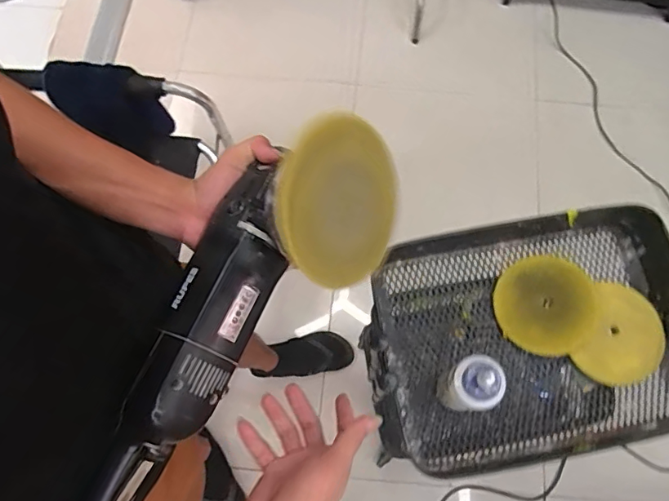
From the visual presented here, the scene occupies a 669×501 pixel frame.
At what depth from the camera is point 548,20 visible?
1.738 metres

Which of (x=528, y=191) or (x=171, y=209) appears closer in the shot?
(x=171, y=209)

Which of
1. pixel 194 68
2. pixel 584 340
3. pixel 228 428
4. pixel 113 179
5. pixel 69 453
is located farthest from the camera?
pixel 194 68

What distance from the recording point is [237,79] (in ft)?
6.588

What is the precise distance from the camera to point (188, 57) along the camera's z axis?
205.8cm

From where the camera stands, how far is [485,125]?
5.706 ft

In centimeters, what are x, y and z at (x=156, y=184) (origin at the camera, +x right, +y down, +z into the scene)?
(-16.6, -6.2, 48.4)

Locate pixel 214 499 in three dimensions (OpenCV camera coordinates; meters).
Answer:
(-0.299, 0.627, 1.285)

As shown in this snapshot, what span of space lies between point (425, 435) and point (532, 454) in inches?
5.74

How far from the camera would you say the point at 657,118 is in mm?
1651

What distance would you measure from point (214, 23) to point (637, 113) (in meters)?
1.630

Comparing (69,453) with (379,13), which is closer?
(69,453)

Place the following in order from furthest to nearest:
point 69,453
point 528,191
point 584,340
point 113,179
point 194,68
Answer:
1. point 194,68
2. point 528,191
3. point 584,340
4. point 113,179
5. point 69,453

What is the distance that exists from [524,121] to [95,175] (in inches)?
61.73

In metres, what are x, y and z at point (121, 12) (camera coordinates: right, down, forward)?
(-0.844, -0.948, 2.066)

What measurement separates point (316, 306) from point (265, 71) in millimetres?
1056

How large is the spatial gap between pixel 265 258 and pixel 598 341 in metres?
0.505

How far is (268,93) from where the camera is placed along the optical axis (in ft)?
6.564

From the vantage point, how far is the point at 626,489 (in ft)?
4.225

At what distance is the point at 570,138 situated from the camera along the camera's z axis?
5.450 ft

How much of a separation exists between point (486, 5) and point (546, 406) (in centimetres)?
159.5

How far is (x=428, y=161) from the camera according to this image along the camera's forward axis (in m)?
1.885

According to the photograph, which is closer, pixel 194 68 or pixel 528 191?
pixel 528 191
